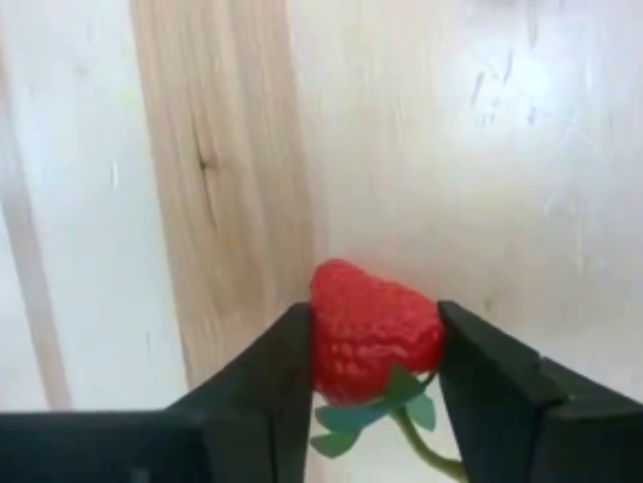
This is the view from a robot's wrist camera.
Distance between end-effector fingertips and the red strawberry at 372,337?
2.2 centimeters
